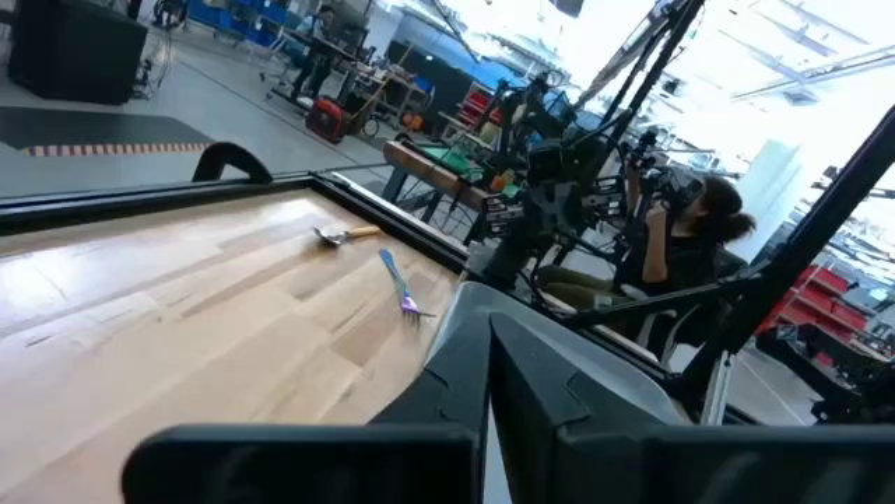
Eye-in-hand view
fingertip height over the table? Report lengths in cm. The tool tip's height over the table is 20.5 cm.
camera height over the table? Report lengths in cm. The lens's height over the table is 25.1 cm.
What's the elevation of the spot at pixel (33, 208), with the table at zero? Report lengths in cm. Measured up from the table, the spot at pixel (33, 208) is at 1.8 cm.
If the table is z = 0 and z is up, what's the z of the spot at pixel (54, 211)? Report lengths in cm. The spot at pixel (54, 211) is 1.6 cm above the table.
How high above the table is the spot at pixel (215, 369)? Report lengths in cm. Relative to the table, the height of the spot at pixel (215, 369) is 0.0 cm.
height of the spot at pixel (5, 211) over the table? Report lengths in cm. Relative to the table, the height of the spot at pixel (5, 211) is 1.8 cm.
